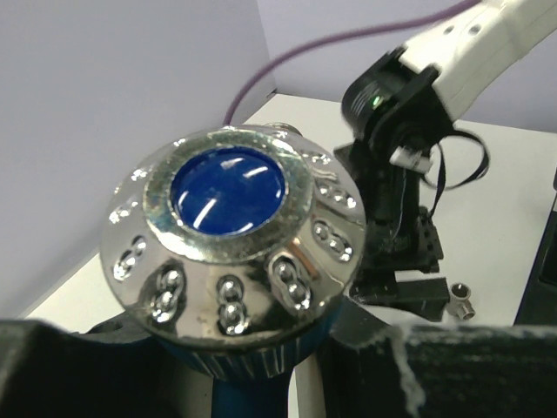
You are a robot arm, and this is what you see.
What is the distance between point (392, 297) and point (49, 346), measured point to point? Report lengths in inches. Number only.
15.6

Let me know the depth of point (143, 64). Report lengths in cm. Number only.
76.1

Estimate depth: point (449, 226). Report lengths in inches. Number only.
24.0

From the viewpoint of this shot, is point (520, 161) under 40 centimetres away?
no

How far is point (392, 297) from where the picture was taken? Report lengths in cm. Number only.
39.6

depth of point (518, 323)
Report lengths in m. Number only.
0.479

